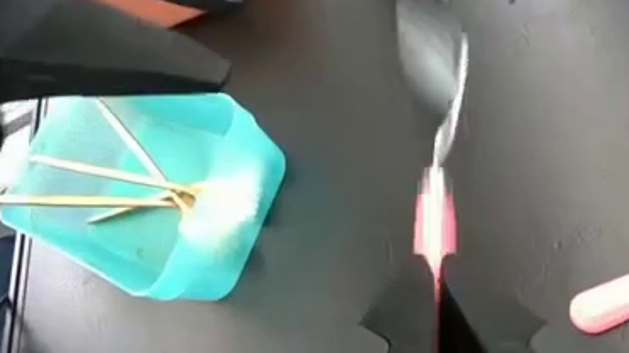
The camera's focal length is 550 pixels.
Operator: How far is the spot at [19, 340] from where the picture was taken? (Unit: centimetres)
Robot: 46.1 cm
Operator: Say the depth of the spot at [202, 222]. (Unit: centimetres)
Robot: 31.9 cm
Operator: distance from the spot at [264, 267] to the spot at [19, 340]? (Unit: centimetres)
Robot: 23.9 cm
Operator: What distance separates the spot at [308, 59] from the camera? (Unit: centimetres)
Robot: 41.0 cm
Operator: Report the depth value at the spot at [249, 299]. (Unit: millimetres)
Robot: 355 mm
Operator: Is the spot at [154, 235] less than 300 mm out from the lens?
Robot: no
